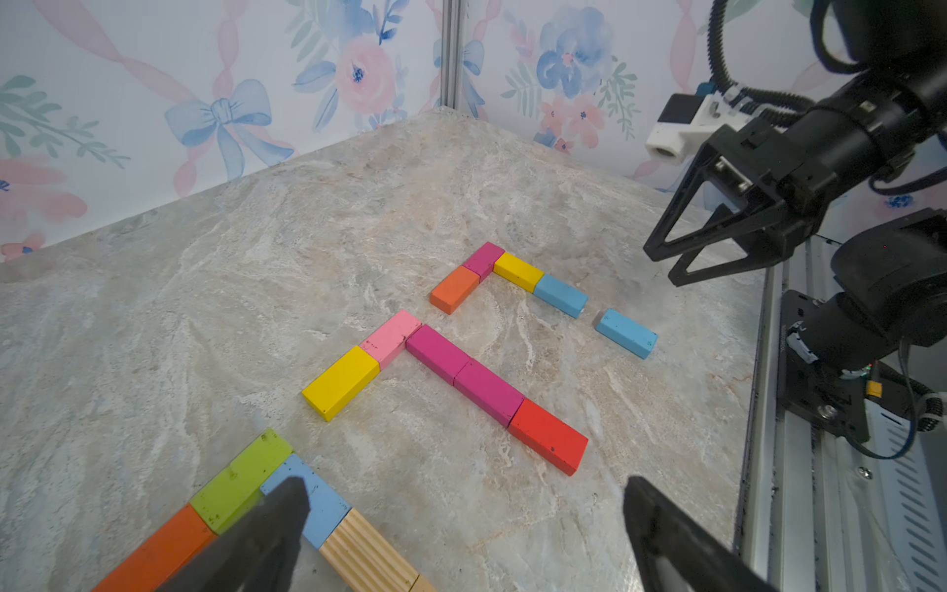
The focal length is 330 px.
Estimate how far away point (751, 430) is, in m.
0.311
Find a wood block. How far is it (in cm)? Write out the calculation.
Location: (540, 430)
Endpoints: (538, 452), (560, 420)
Span in the image = √((560 - 538)² + (452 - 420)²) = 39 px
Actual span ≈ 3.2 cm
Depth = focal length × actual span / span in the image = 330 × 3.2 / 39 = 27.1 cm
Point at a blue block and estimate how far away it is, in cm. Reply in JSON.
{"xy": [639, 340], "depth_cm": 35.2}
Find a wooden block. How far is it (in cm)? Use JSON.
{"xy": [356, 549], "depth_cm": 21.4}
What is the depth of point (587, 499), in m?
0.259
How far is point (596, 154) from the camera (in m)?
0.687
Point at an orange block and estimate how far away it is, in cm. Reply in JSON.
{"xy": [185, 535], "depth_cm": 21.1}
